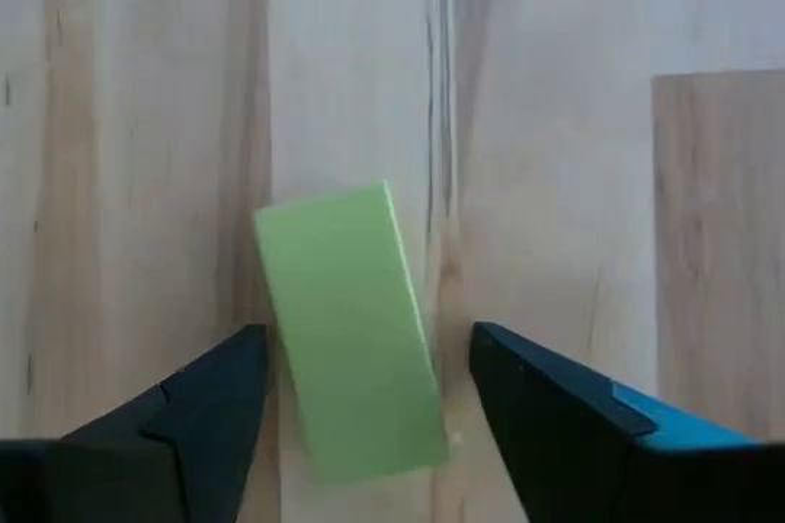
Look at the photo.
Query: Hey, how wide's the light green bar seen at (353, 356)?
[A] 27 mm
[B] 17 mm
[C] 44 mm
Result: A
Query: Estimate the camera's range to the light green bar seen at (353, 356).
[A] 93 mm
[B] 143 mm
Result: A
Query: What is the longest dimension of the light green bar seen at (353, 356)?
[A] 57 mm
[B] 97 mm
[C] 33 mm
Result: A
